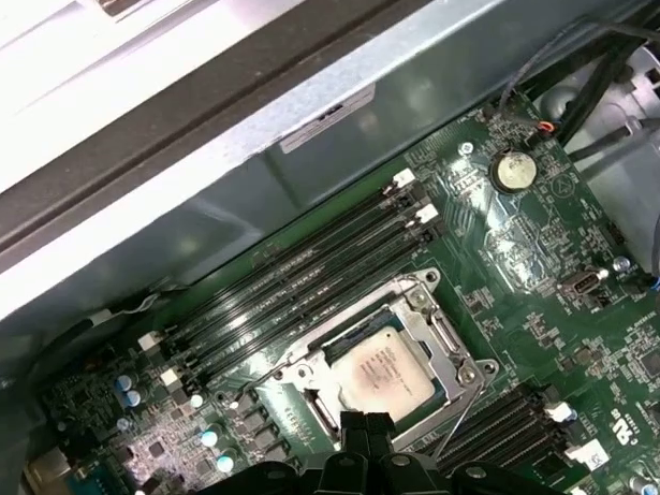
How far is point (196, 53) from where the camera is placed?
0.829ft

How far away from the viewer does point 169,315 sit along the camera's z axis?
221mm

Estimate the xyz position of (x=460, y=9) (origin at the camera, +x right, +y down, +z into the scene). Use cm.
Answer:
(2.4, -4.3, 7.6)

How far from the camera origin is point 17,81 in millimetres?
253

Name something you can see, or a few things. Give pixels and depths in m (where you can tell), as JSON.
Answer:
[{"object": "cpu", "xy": [383, 375], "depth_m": 0.210}, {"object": "thin wire lever", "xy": [454, 428]}]

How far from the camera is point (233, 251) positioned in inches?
8.51

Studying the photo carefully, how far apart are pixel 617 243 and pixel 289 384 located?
0.184 m

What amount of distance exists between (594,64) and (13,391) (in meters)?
0.331

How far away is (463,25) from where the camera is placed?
0.250ft

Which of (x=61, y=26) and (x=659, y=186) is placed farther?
(x=61, y=26)

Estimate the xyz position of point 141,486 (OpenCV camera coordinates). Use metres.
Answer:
(-0.094, 0.120, 0.210)

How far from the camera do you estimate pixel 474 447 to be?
8.35 inches

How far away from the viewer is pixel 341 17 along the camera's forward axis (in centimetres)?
7.4

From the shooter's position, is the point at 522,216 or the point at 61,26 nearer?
the point at 522,216

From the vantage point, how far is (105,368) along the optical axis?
22.2 cm

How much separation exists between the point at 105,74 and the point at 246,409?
0.690 feet

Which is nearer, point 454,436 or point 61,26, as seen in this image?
point 454,436

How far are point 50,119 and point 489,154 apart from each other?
25.5 centimetres
